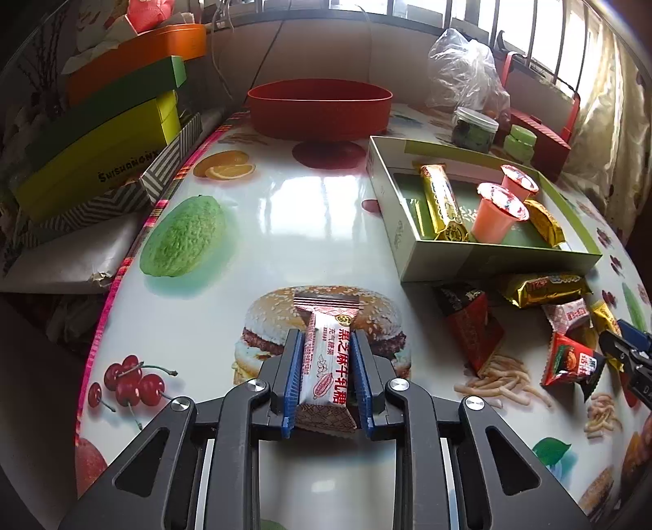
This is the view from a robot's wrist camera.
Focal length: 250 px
Prompt: What distance separates the point at (247, 161) from the camera?
Response: 243 mm

Prompt: How far is it from the point at (439, 336) over to the point at (276, 488)?
Response: 119 mm

Prompt: Can you tell how far the point at (276, 488) is from the camera?
Response: 83 mm

Prompt: Please tell me the depth of the point at (218, 202) as seen from the camera.
Response: 197 mm

Prompt: Please estimate how far the point at (356, 429) lies from the point at (247, 161).
Response: 260 mm

Prompt: the depth at the point at (356, 429)?
Response: 103 mm

